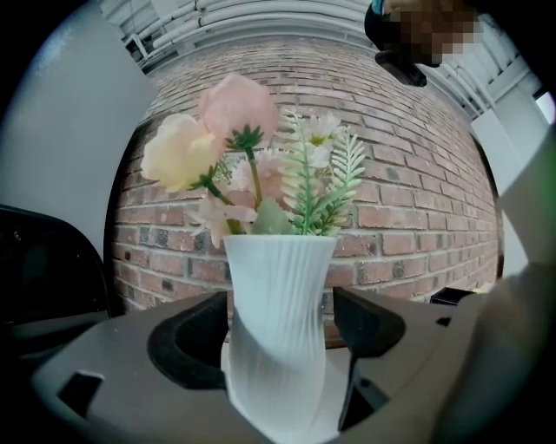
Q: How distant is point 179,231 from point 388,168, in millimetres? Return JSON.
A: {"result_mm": 528}
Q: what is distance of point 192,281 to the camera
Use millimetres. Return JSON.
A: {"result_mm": 239}
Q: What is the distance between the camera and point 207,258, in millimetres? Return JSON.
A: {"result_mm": 245}
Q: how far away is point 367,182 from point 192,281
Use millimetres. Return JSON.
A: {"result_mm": 446}
